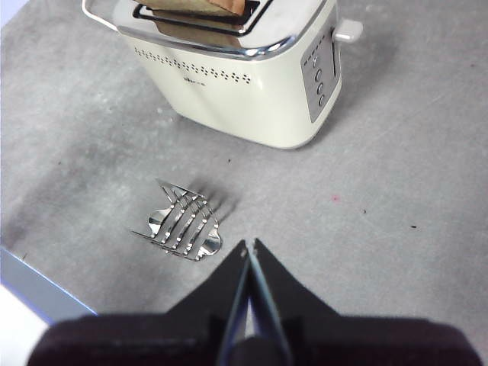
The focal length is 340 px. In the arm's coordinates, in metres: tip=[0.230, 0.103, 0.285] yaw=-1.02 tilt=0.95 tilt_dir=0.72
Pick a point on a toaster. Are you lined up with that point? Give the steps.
Toaster: pixel (255, 76)
Where the gripper would land, going straight down: (306, 352)
Offset right in the picture ≈ -0.021 m
Offset up in the picture ≈ 0.226 m
Picture right, in the arm's axes = (cos(yaw), sin(yaw)) = (cos(-1.02), sin(-1.02)) = (0.523, -0.852)
Picture up, in the arm's axes = (-sin(yaw), cos(yaw)) = (0.852, 0.523)
Move = offset right × picture right + offset up × picture up = -0.021 × (0.523, -0.852) + 0.226 × (0.852, 0.523) = (0.182, 0.136) m
Target = tip + move = (0.230, 0.103) + (0.182, 0.136) = (0.412, 0.239) m
Length of the move = √(0.182² + 0.136²) = 0.227 m
Lined up (within 0.02 m)? 0.227 ≥ 0.02, so no
